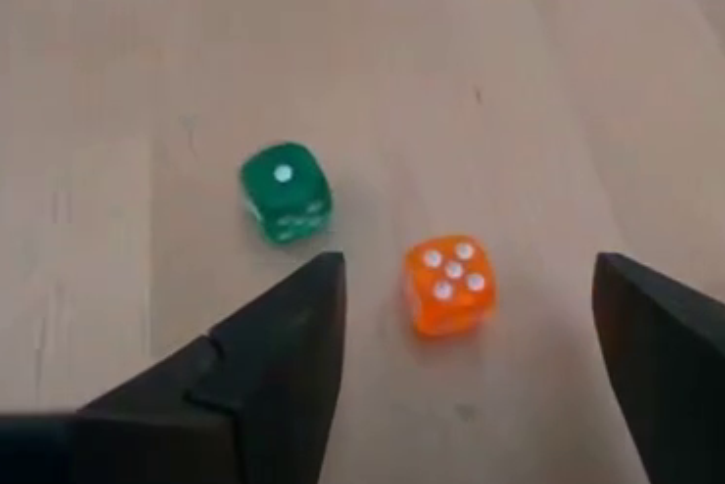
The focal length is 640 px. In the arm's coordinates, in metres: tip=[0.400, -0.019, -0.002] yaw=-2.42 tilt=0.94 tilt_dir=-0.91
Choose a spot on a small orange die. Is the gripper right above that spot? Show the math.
Small orange die: at (449, 277)
Going straight down, the gripper lands at: (473, 298)
Error right in the picture ≈ -0.005 m
Error up in the picture ≈ 0.004 m
Picture right, in the arm's axes = (cos(yaw), sin(yaw)) = (cos(-2.42), sin(-2.42)) = (-0.751, -0.661)
Picture up, in the arm's axes = (-sin(yaw), cos(yaw)) = (0.661, -0.751)
Move = error right × picture right + error up × picture up = -0.005 × (-0.751, -0.661) + 0.004 × (0.661, -0.751) = (0.006, 0.000) m
Goal = tip + move = (0.400, -0.019) + (0.006, 0.000) = (0.406, -0.019) m
Length of the move = √(0.006² + 0.000²) = 0.006 m
Lined up (within 0.02 m)? 0.006 < 0.02, so yes
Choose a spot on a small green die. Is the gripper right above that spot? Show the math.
Small green die: at (285, 183)
Going straight down, the gripper lands at: (473, 298)
Error right in the picture ≈ -0.035 m
Error up in the picture ≈ 0.019 m
Picture right, in the arm's axes = (cos(yaw), sin(yaw)) = (cos(-2.42), sin(-2.42)) = (-0.751, -0.661)
Picture up, in the arm's axes = (-sin(yaw), cos(yaw)) = (0.661, -0.751)
Move = error right × picture right + error up × picture up = -0.035 × (-0.751, -0.661) + 0.019 × (0.661, -0.751) = (0.039, 0.009) m
Goal = tip + move = (0.400, -0.019) + (0.039, 0.009) = (0.439, -0.010) m
Length of the move = √(0.039² + 0.009²) = 0.040 m
Lined up (within 0.02 m)? 0.040 ≥ 0.02, so no
